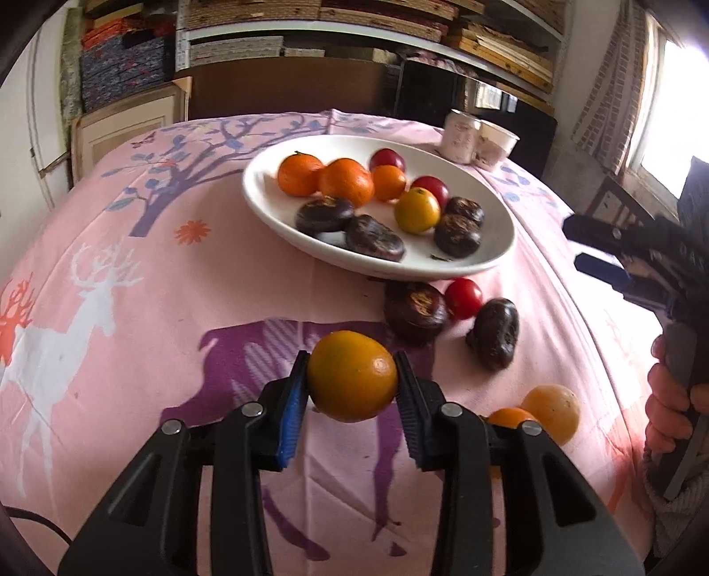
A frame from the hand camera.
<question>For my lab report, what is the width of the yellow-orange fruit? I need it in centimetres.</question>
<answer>3.4 centimeters.</answer>
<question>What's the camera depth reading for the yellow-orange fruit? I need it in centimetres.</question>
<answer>9.4 centimeters.</answer>
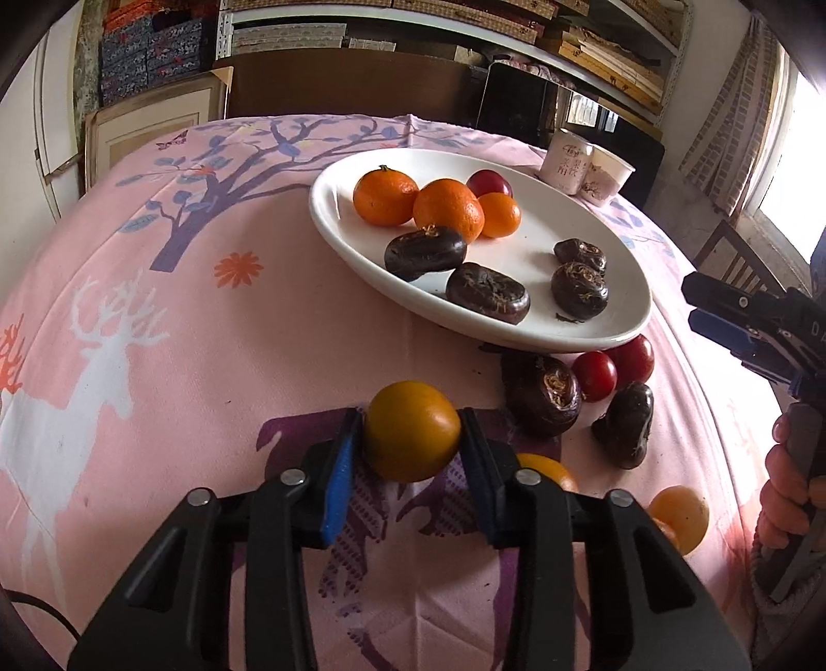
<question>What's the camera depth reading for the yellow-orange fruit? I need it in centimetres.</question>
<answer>9.9 centimeters.</answer>
